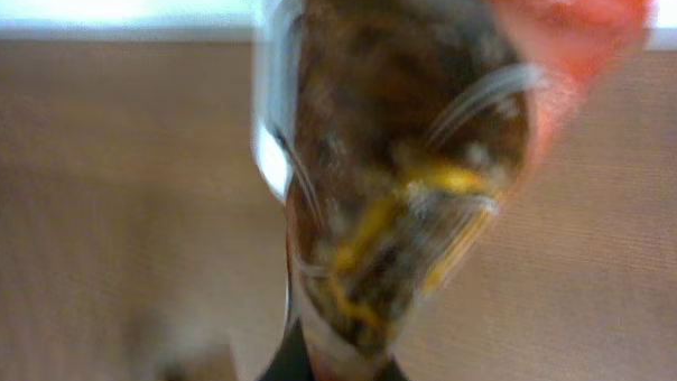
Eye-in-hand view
[request] Which has more distance from the camera: the point at (x=79, y=155) or the point at (x=603, y=158)?
[reply] The more distant is the point at (x=79, y=155).
[request] Farther one, the point at (x=38, y=333) or the point at (x=553, y=140)?
[reply] It's the point at (x=38, y=333).
[request] Give the depth of the point at (x=176, y=268) relative to the camera.
[reply] About 29.0 centimeters from the camera.
[request] what is distance of the point at (x=538, y=203) to the camera
[reply] Roughly 22.4 centimeters from the viewpoint.
[request] Determine whether the point at (x=250, y=12) is positioned at a distance of less than 70 centimeters from the camera.
[reply] Yes
[request] How far do you reckon the point at (x=538, y=203) is from the point at (x=176, y=268)?
[reply] ~26.7 centimeters
[request] For the log: distance between the point at (x=250, y=12) and the point at (x=38, y=333)?
[reply] approx 33.8 centimeters
